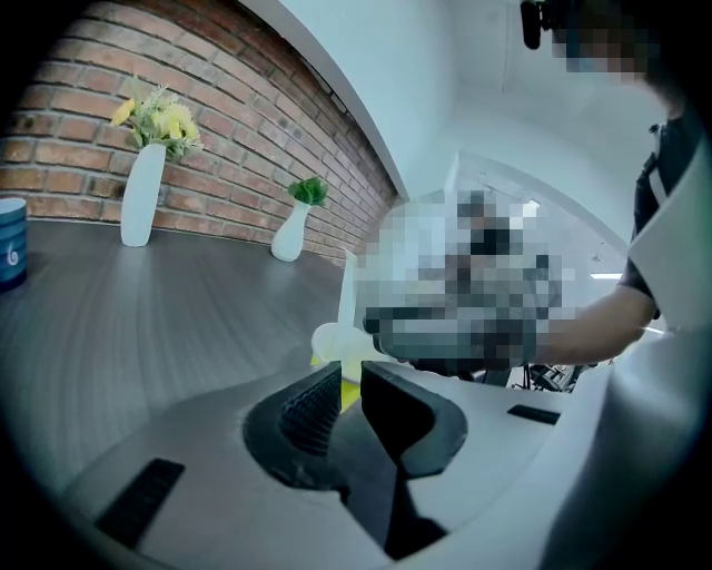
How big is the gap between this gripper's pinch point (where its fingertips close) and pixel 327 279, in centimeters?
48.2

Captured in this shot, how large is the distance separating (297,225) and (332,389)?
0.54 metres

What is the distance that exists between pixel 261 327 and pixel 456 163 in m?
1.88

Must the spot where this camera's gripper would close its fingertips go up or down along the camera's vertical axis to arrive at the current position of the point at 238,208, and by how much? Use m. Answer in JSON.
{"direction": "up", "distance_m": 0.299}

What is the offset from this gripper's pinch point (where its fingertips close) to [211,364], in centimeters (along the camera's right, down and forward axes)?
(-15.4, 3.2, 2.1)

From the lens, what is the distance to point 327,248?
98.7 centimetres

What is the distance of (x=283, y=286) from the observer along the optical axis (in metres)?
0.38

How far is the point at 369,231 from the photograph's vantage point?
131.0 cm

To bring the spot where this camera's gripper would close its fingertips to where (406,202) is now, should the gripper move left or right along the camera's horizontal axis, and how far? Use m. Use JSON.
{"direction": "right", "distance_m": 0.445}

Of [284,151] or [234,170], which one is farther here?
[284,151]

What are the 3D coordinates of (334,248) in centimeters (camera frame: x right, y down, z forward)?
(-13.0, -20.6, 103.9)

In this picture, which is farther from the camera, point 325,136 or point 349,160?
point 349,160

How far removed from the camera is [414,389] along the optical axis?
0.07 meters

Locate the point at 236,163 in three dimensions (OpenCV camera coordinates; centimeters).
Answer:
(-36.5, -36.5, 39.0)

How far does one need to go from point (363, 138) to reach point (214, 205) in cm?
79.0

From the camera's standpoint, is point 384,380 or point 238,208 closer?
point 384,380

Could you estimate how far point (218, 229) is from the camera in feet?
1.47

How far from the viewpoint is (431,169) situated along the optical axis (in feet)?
3.99

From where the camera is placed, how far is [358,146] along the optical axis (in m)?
0.75

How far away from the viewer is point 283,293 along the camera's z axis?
0.35 meters

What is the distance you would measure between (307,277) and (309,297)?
0.445 feet

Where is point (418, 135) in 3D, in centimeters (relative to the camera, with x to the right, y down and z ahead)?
(45.4, -104.0, 92.7)

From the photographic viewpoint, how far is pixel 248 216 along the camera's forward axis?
1.698 ft

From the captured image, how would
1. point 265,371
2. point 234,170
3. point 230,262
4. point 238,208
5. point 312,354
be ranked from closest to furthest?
point 265,371 → point 312,354 → point 230,262 → point 234,170 → point 238,208

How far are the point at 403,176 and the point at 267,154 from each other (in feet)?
2.99

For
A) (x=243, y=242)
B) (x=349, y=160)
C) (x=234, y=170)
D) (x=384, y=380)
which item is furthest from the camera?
(x=349, y=160)

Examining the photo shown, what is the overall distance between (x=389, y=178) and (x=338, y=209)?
0.58m
